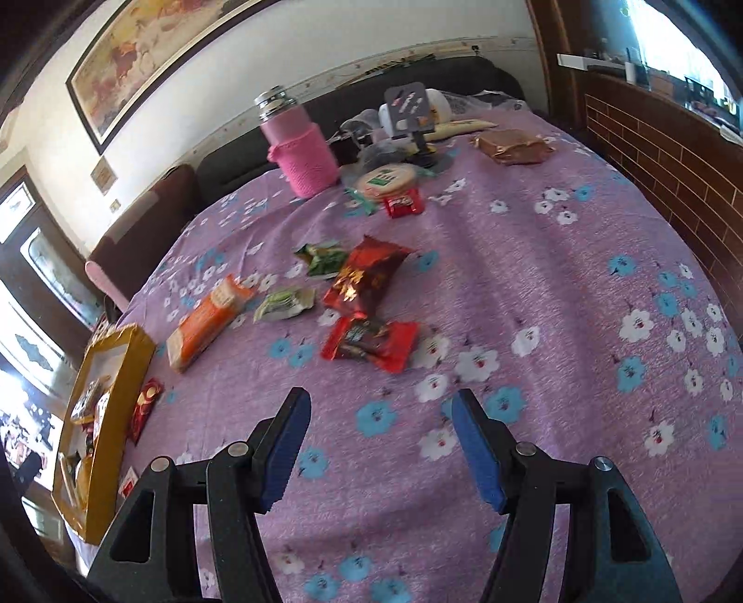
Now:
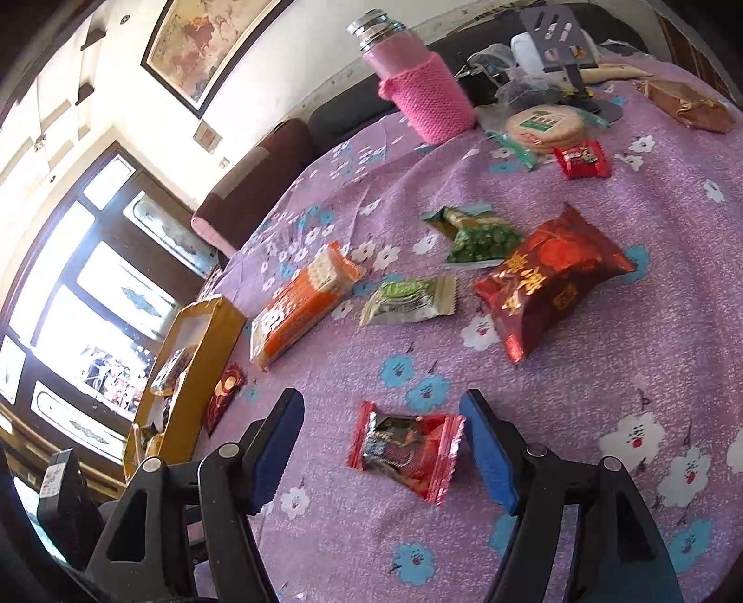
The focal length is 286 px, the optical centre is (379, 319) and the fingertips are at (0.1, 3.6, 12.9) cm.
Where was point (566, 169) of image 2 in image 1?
[390, 211]
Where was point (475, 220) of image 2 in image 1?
[325, 250]
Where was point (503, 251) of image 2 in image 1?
[341, 266]
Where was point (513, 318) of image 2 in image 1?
[349, 302]
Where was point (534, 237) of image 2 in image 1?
[354, 251]
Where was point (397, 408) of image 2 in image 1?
[282, 369]
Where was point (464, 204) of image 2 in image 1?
[321, 241]
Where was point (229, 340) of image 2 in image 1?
[144, 361]
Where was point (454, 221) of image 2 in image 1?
[311, 252]
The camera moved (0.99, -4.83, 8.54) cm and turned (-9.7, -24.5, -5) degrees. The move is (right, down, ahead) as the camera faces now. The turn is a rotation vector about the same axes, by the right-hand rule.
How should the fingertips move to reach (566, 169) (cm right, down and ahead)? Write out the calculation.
In image 1: (390, 211)
Lens distortion: too large to triangulate
Depth ≈ 13.7 cm
Right of the camera ≈ 12.1 cm
Down from the camera ≈ -9.8 cm
From the fingertips = (right, down, depth) - fingertips = (12.1, -9.8, 13.7) - (0.1, 3.6, 12.9) = (12.0, -13.4, 0.8) cm
Would the fingertips close on that exact spot? no
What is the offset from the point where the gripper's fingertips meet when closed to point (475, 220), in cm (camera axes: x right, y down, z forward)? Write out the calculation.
In image 1: (325, 250)
Lens distortion: too large to triangulate
Depth ≈ 14.4 cm
Right of the camera ≈ 5.3 cm
Down from the camera ≈ -5.4 cm
From the fingertips = (right, down, depth) - fingertips = (5.3, -5.4, 14.4) - (0.1, 3.6, 12.9) = (5.2, -9.0, 1.5) cm
Would the fingertips close on that exact spot? no
